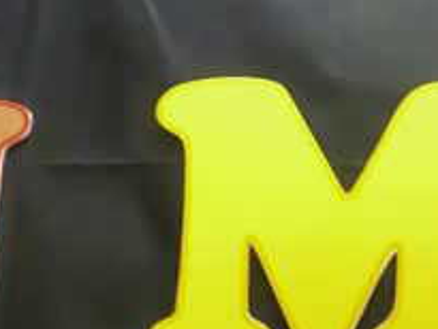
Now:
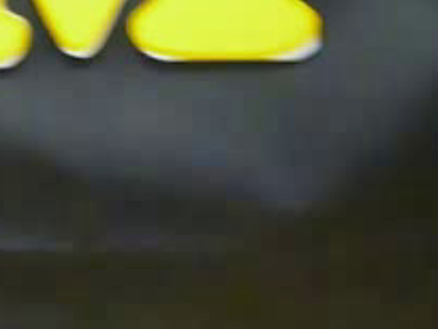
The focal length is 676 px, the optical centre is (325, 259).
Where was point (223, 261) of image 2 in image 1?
out of view
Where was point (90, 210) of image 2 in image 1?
out of view
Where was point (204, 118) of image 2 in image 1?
out of view
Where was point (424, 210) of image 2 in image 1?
out of view
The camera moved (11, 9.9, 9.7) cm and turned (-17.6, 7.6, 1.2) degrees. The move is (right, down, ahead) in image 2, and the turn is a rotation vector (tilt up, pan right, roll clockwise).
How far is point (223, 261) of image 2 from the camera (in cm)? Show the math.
Same point in image 1: out of view, so can't triangulate
Estimated depth ≈ 54.2 cm
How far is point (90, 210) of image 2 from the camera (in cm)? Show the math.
Same point in image 1: out of view, so can't triangulate
Estimated depth ≈ 50.7 cm
